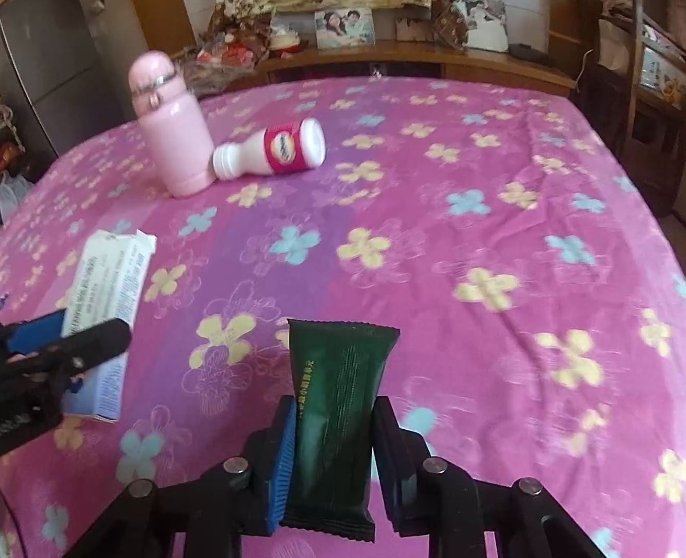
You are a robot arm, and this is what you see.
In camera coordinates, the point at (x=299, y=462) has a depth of 99 mm.
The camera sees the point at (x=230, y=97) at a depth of 602 mm.
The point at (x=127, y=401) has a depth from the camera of 163 mm.
